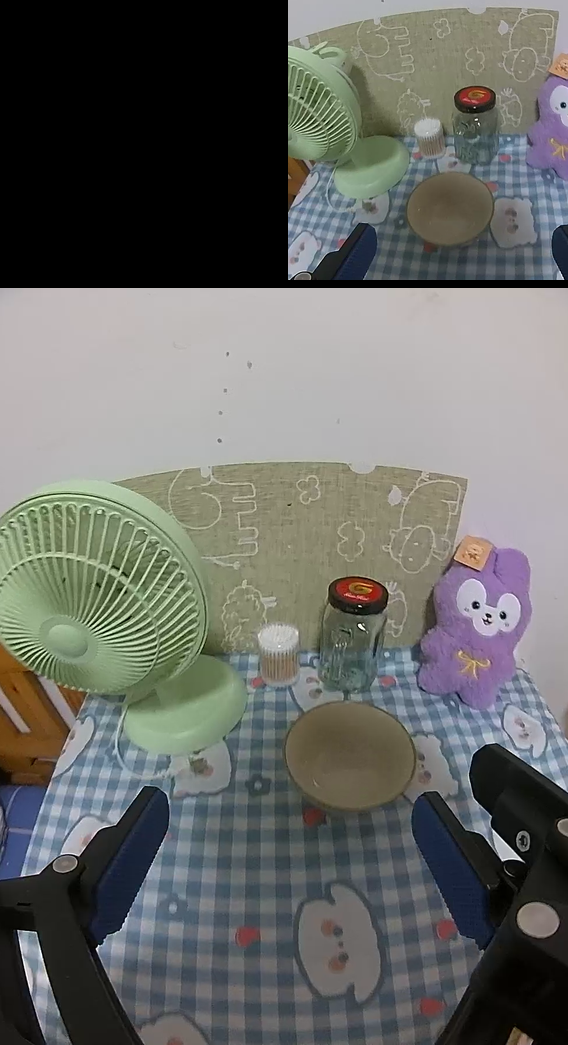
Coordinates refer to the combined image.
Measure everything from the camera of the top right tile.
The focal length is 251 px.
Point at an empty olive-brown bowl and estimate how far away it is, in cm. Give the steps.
Location: (450, 210)
Edges: (406, 214), (493, 204)
Size in the image = sqrt((493 - 406)^2 + (214 - 204)^2) = 88 px
True size: about 12.6 cm
Depth = focal length * true size / size in the image = 251 * 12.6 / 88 = 35.9 cm
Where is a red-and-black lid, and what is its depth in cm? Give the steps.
Location: (475, 99)
Edges: (454, 99), (495, 99)
Size in the image = 495 - 454 = 41 px
True size: about 6.9 cm
Depth = focal length * true size / size in the image = 251 * 6.9 / 41 = 42.2 cm
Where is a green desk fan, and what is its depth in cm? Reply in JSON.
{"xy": [304, 121], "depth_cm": 27.0}
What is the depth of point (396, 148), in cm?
52.0
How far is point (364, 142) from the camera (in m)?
0.537
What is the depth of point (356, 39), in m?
0.412
